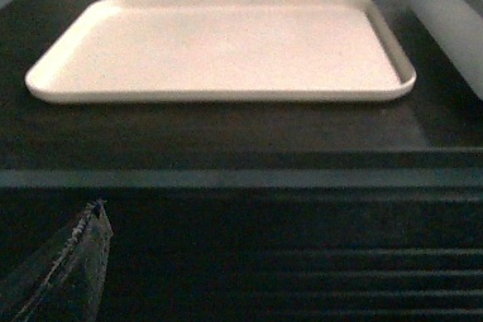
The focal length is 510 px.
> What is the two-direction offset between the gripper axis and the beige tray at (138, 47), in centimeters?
13.0 cm left and 11.9 cm down
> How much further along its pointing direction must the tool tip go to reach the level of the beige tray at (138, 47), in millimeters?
365 mm
